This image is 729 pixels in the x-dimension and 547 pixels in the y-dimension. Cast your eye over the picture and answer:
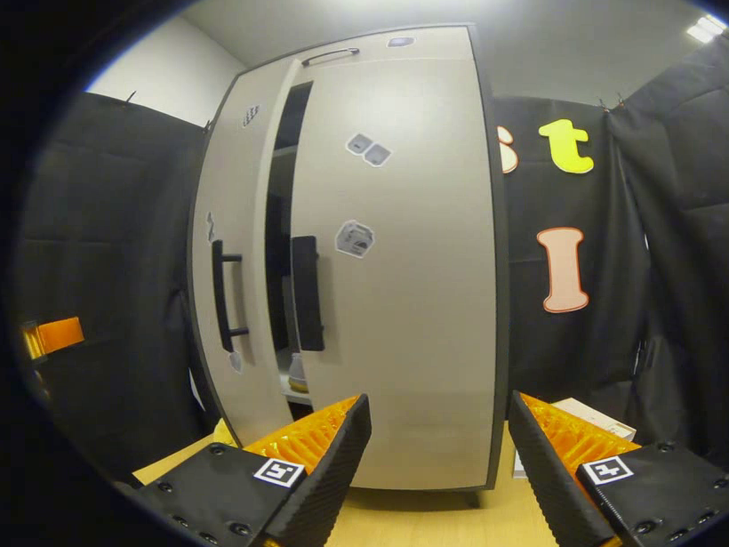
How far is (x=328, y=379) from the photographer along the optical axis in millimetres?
318

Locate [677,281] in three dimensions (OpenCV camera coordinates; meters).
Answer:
(0.875, 0.017, 0.421)

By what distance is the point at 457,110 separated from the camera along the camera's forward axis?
282mm

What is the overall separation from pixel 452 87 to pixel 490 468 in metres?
0.61

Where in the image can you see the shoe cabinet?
[392, 256]

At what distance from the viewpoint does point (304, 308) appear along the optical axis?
0.31m

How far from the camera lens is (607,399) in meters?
0.61

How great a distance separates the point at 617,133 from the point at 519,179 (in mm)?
542

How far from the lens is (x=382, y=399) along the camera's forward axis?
30.7 cm

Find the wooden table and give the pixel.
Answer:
(438, 533)

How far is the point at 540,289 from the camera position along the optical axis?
72.3 centimetres

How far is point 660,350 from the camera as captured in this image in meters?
0.49

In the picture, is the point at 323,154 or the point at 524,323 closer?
the point at 323,154

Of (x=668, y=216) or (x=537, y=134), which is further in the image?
(x=537, y=134)

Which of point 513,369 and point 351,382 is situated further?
point 513,369

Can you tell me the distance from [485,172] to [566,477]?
319 millimetres

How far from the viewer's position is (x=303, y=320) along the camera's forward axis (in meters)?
0.31

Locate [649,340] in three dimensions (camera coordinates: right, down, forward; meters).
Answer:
(0.928, 0.259, 0.549)

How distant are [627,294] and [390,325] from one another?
0.89 meters
